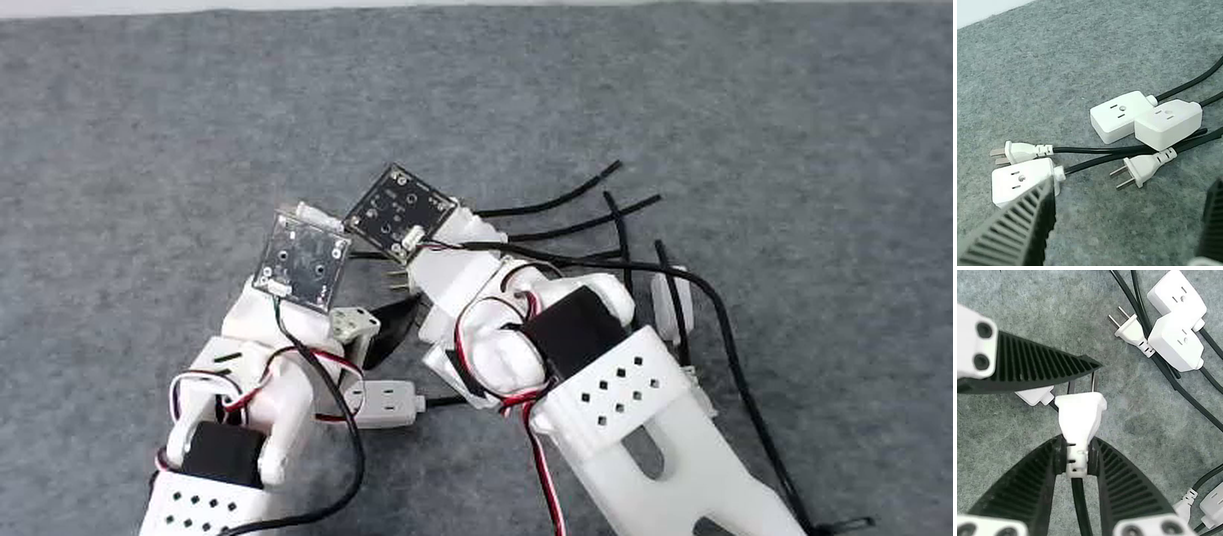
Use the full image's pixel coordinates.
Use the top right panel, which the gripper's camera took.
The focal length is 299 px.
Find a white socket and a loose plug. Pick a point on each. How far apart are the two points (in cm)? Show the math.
White socket: pixel (1022, 182), depth ≈ 22.4 cm
Loose plug: pixel (1141, 168), depth ≈ 22.1 cm
Gap in the image plane ≈ 8.8 cm
Depth gap = 22.4 - 22.1 = 0.3 cm
Straight-line distance = sqrt(gap in the image plane^2 + depth gap^2) = sqrt(8.8^2 + 0.3^2) = 8.8 cm
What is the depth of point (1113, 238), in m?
0.208
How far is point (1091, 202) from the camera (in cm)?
22.5
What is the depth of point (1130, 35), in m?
0.318
